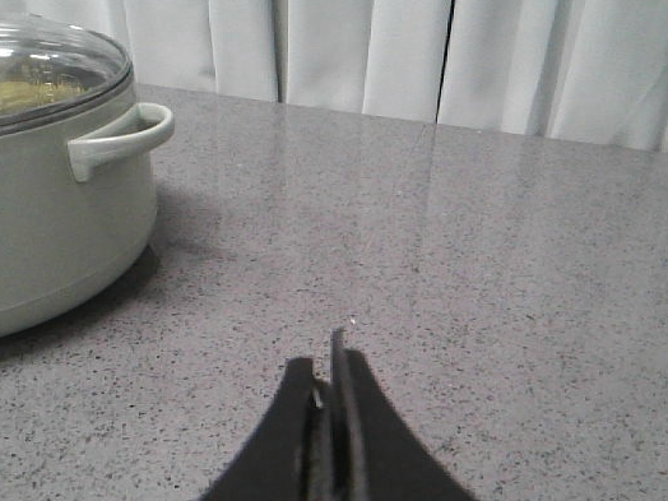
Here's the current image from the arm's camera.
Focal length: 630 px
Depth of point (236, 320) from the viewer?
It's roughly 403 mm from the lens.
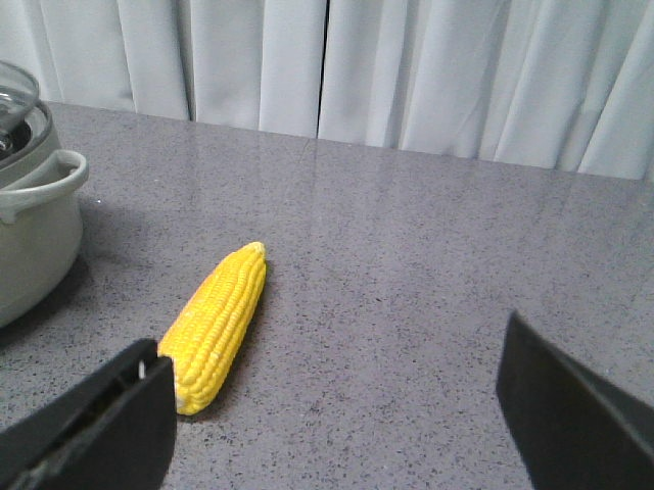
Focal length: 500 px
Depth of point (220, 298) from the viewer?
It's roughly 372 mm from the lens.
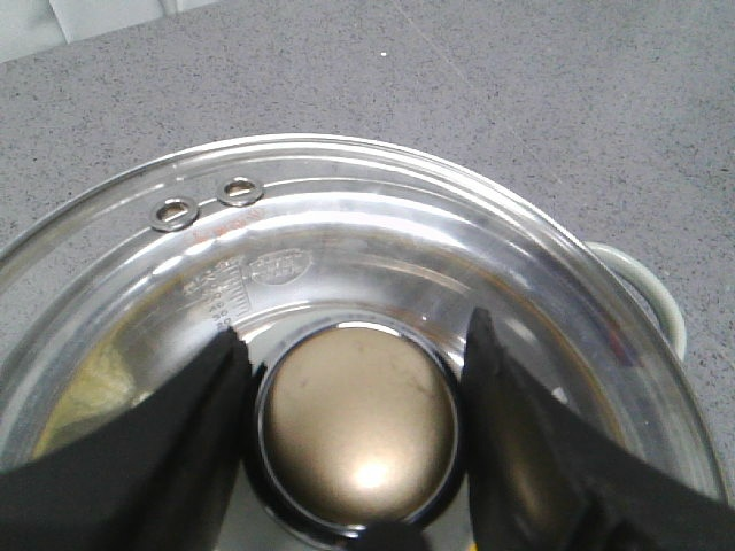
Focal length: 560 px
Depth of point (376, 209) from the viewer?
It's roughly 173 mm from the lens.
